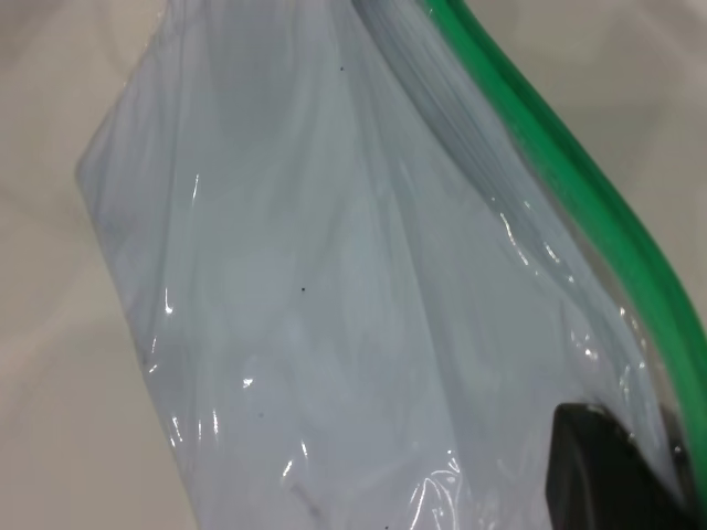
Prompt: Report the depth value at the spot at pixel 672,35. Tell me briefly.
Response: Estimated at 0.236 metres.

Prompt: How far into the scene is the spot at pixel 704,513, counting from the camera? Answer in a sentence.
Response: That's 0.106 metres.

Prompt: Is the spot at pixel 642,34 further back in the scene than the spot at pixel 650,470? Return a boolean.
Response: true

Prompt: How far away from the viewer does the spot at pixel 666,421 sit? Tell me briefly.
Response: 0.117 metres or so.

Prompt: Say the depth of the spot at pixel 697,218. Tell me briefly.
Response: Estimated at 0.216 metres.

Prompt: Tell me the distance between the camera and the spot at pixel 559,432. Tell me briefly.
Response: Roughly 0.115 metres.

